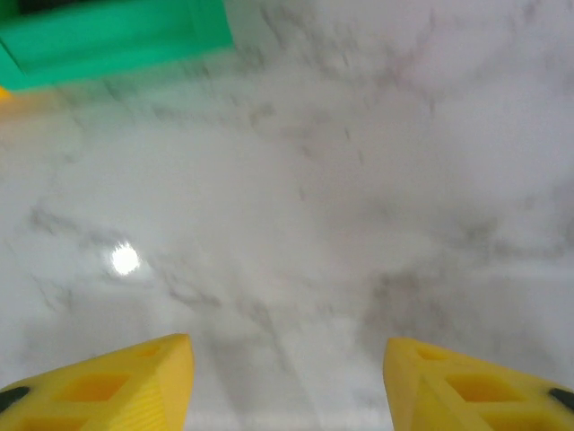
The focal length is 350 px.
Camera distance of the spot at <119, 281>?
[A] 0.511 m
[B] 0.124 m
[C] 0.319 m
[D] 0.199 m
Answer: [D]
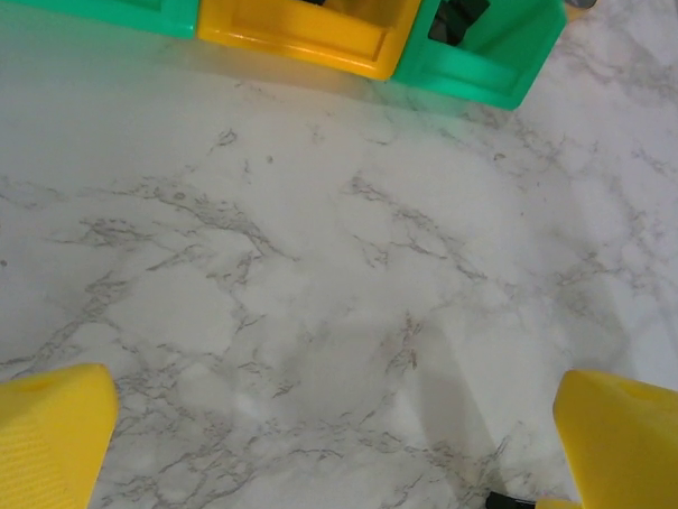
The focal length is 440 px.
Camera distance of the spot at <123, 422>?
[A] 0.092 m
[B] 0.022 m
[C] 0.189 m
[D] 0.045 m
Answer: [C]
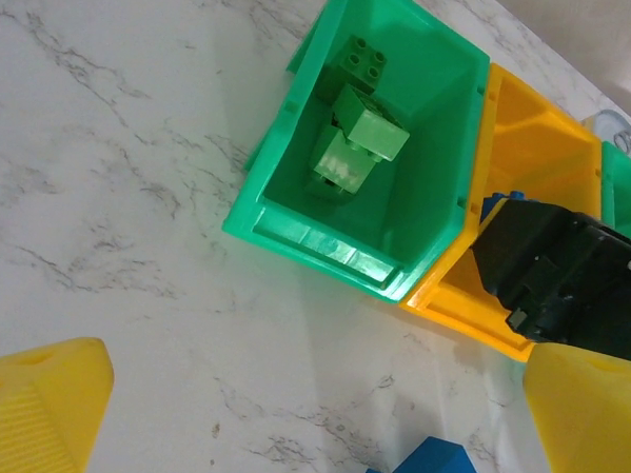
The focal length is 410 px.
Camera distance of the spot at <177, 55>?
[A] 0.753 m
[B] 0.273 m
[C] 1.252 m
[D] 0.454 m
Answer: [B]
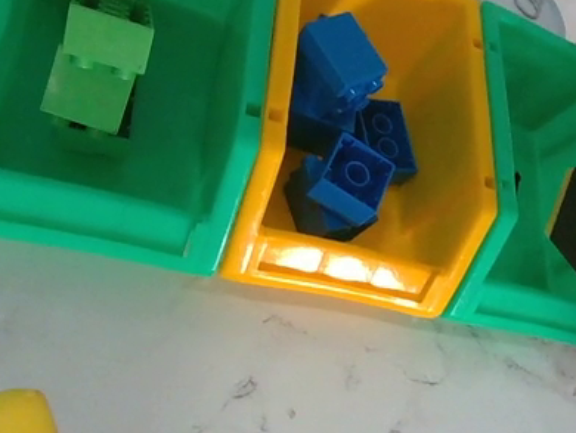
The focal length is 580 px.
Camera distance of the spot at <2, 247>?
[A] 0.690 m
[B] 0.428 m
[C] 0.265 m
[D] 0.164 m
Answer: [C]
